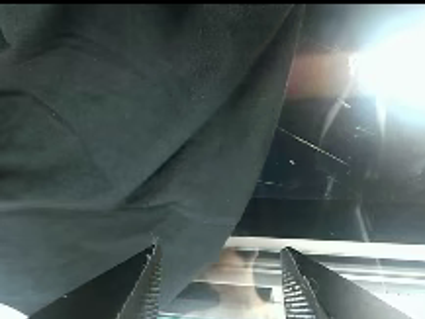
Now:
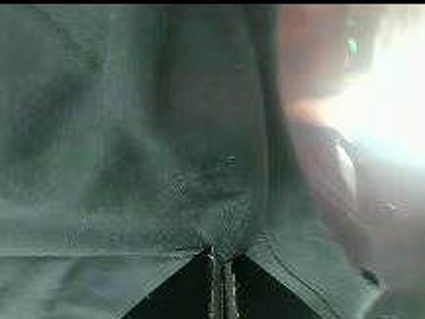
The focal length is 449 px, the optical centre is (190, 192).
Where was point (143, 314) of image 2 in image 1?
on the gripper
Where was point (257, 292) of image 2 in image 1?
on the gripper
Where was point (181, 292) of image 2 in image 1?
on the gripper
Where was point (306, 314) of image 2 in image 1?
on the gripper
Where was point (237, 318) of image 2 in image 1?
on the gripper
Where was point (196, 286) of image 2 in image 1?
on the gripper
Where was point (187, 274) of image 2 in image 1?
on the gripper
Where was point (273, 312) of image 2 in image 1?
on the gripper
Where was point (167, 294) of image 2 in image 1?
on the gripper
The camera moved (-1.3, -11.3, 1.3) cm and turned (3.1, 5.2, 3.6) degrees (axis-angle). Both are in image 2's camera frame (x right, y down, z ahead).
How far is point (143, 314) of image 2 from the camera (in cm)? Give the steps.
Match in image 1: it moves with the camera, so can't triangulate
Depth: about 10.6 cm
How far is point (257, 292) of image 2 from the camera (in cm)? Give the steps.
Match in image 1: it moves with the camera, so can't triangulate
Depth: about 12.1 cm
